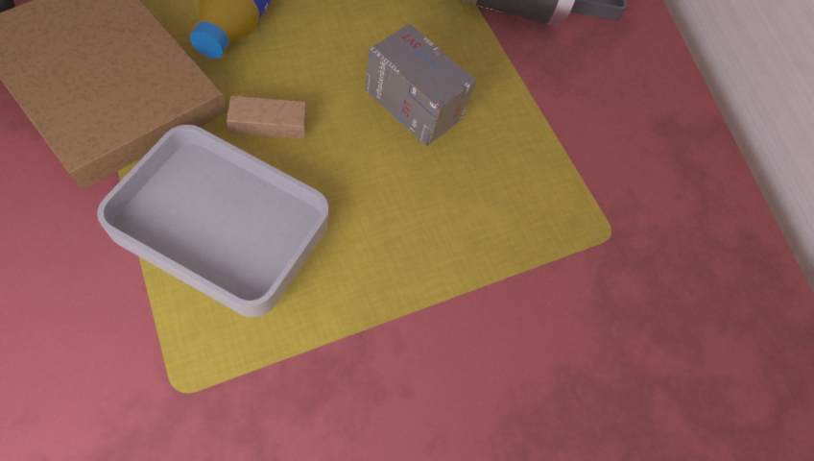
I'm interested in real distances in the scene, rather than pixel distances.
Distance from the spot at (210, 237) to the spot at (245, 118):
109 mm
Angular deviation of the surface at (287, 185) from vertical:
1 degree
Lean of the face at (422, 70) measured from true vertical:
90 degrees
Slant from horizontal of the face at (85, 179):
90 degrees
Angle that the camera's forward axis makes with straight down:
27 degrees
